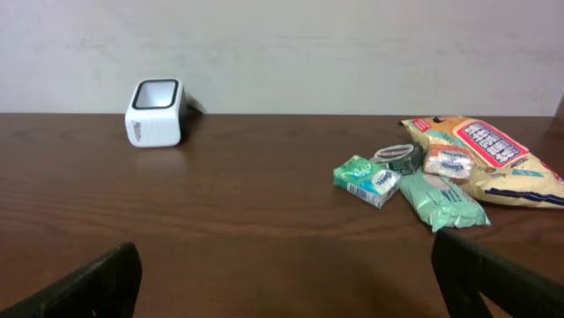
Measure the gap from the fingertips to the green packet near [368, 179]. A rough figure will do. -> roughly 30 centimetres
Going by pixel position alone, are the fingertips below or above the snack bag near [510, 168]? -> below
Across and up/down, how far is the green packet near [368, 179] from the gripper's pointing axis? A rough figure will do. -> right by 11 centimetres, then down by 11 centimetres
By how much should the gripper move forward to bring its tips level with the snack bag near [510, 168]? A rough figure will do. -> roughly 25 centimetres
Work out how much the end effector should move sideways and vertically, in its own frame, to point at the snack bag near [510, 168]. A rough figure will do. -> right by 29 centimetres, then down by 9 centimetres
